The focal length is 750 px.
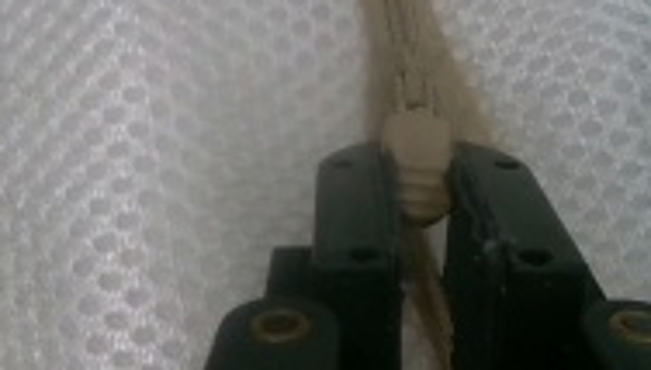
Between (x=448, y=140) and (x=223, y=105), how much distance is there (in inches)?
1.66

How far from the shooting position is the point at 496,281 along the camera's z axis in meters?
0.076

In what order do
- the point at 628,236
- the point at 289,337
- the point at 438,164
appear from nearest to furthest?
the point at 289,337
the point at 438,164
the point at 628,236

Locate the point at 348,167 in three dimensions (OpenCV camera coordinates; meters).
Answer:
(0.003, -0.002, 0.099)

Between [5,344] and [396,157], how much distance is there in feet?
0.225

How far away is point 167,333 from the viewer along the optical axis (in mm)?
108

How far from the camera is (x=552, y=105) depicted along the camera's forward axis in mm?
127

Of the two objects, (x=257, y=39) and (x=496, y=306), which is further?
(x=257, y=39)

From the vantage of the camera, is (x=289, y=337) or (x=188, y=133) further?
(x=188, y=133)

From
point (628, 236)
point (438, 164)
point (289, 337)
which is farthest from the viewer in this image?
point (628, 236)

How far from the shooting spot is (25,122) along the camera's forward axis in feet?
0.408

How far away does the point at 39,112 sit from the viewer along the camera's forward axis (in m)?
0.124

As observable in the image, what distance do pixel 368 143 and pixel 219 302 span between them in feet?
0.102

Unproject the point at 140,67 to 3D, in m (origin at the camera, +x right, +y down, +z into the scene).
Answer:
(-0.031, -0.020, 0.126)

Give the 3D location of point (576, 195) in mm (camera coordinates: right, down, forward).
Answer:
(42, 2, 123)

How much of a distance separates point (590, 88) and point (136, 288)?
0.082 meters

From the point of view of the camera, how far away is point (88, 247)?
12.0 centimetres

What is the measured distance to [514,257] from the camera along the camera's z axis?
0.076 metres

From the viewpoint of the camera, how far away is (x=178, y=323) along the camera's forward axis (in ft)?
0.357

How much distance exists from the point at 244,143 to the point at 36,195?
0.035 metres

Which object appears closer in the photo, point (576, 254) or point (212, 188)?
point (576, 254)

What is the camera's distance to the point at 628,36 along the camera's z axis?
128 mm

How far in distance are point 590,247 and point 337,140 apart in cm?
4.4
